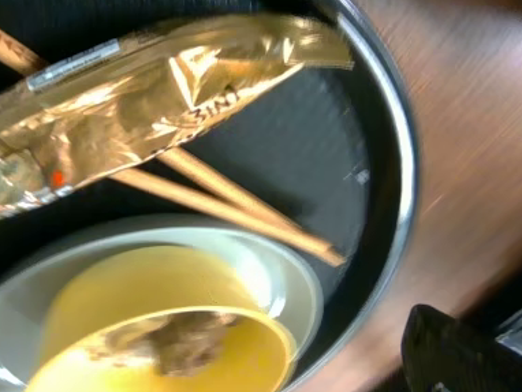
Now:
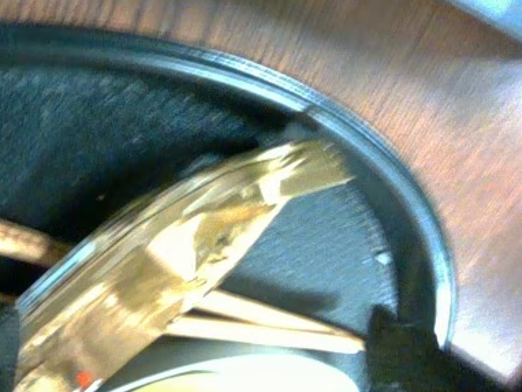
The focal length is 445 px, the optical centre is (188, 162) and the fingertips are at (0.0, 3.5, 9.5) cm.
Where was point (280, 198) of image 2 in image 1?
[293, 61]
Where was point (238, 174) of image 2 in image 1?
[262, 26]
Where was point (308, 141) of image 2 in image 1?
[328, 31]
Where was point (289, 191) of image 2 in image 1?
[301, 58]
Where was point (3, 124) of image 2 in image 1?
out of view
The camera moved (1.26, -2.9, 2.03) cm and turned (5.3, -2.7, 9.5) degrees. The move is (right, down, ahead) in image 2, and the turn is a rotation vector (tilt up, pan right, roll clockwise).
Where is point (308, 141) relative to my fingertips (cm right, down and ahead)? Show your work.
In image 1: (328, 31)
Lens distortion: small
Without the rotation = (328, 31) rotated by (-5.3, 2.7, -9.5) degrees = (327, 50)
Shift in y = 50 - 141 = -91 px
Pixels from centre = 50 - 162 = -112 px
Depth = (focal length × move down - pixels from centre × move ahead) / shift = (445 × (-2.9) - (-112) × 2.03) / (-91) = (-1290.5 - (-227.36)) / (-91) = -1063.14 / (-91) = 11.7 cm
Right of the camera = (x - centre x) × depth / focal length = (308 - 188) × 11.7 / 445 = 3.2 cm
Down from the camera = (y - centre y) × depth / focal length = (141 - 162) × 11.7 / 445 = -0.6 cm
Offset = (right, down, depth) - fingertips = (3.2, -0.6, 11.7) - (0.0, 3.5, 9.5) = (3.2, -4.1, 2.2) cm
Between the fingers? no
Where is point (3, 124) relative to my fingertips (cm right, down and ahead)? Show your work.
In image 1: out of view, so can't triangulate
Depth by eye ≈ 11.6 cm
Right of the camera = (x - centre x) × depth / focal length = (3 - 188) × 11.6 / 445 = -4.8 cm
Down from the camera = (y - centre y) × depth / focal length = (124 - 162) × 11.6 / 445 = -1.0 cm
Offset = (right, down, depth) - fingertips = (-4.8, -1.0, 11.6) - (0.0, 3.5, 9.5) = (-4.8, -4.5, 2.1) cm
Between the fingers? no
